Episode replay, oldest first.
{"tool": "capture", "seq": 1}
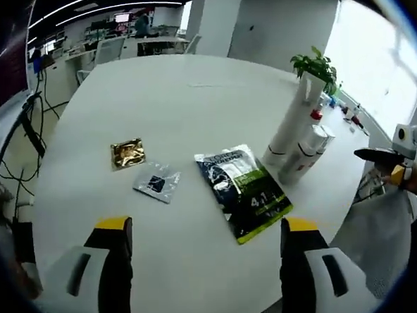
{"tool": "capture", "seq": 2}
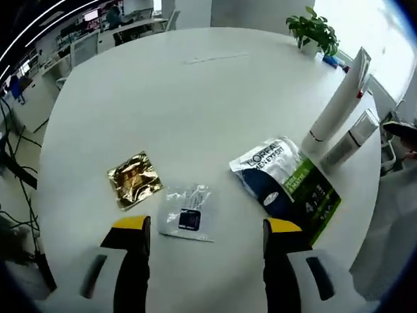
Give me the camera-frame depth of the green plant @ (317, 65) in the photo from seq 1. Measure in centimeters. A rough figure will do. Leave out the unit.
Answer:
62
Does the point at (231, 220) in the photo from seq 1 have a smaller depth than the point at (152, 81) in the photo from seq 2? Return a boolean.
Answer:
true
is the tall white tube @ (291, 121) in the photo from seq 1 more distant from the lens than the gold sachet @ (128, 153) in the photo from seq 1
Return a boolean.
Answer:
false
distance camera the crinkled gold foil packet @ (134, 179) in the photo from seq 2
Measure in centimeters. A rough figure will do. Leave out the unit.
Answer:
17
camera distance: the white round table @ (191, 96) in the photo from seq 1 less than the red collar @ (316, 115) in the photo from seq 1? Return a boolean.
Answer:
false
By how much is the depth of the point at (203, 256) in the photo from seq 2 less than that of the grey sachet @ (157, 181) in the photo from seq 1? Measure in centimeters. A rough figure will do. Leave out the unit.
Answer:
9
